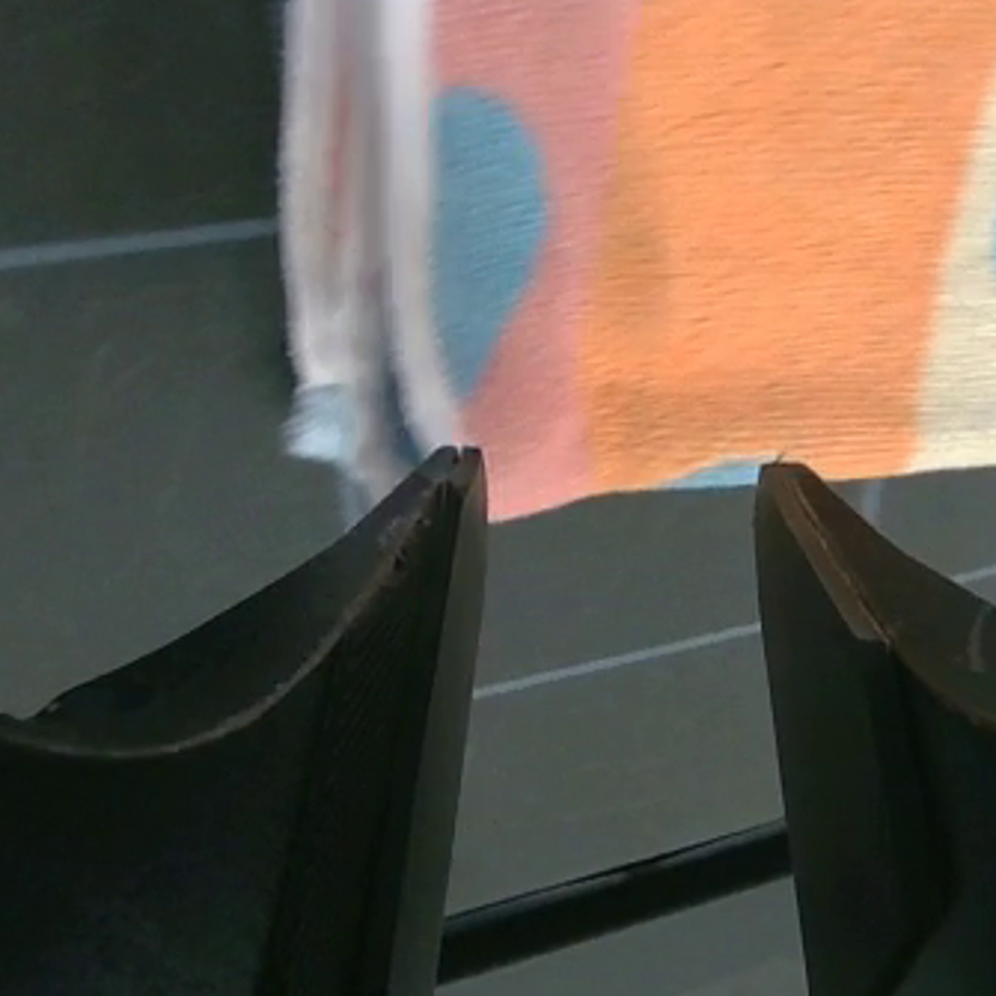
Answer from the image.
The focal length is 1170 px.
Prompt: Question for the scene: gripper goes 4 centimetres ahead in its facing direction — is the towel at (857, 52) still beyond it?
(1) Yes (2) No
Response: (1)

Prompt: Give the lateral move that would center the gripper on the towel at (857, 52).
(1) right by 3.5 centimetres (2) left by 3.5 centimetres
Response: (1)

